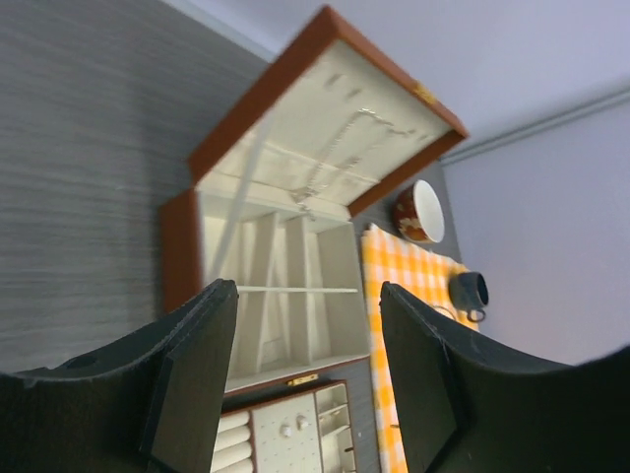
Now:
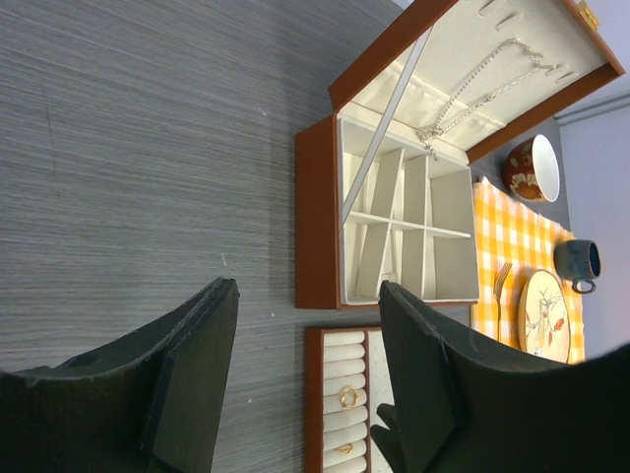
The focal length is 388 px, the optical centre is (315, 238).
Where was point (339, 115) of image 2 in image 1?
[198, 188]
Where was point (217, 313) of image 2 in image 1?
on the gripper
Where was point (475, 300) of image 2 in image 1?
[368, 354]
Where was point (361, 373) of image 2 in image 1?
[248, 459]
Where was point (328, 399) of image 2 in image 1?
out of view
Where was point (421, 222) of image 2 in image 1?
[303, 284]
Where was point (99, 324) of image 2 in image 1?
out of view
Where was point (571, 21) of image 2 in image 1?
[411, 95]
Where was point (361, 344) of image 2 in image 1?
[246, 425]
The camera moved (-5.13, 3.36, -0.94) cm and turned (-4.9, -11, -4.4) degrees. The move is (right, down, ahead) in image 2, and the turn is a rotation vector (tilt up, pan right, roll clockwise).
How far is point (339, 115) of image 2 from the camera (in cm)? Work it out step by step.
Same point in image 1: (198, 188)
Lens distortion: small
Without the rotation = (198, 188) rotated by (4.9, 11, 4.4) degrees = (280, 150)
Shift in x = 280 - 339 = -59 px
Pixels from centre = 280 - 315 = -35 px
Depth = (focal length * move right - pixels from centre * move ahead) / shift = (388 * (-5.13) - (-35) * (-0.94)) / (-59) = (-1990.44 - 32.9) / (-59) = -2023.34 / (-59) = 34.3 cm
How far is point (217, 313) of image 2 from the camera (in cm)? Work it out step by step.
Same point in image 1: it moves with the camera, so can't triangulate
Depth by eye ≈ 11.3 cm
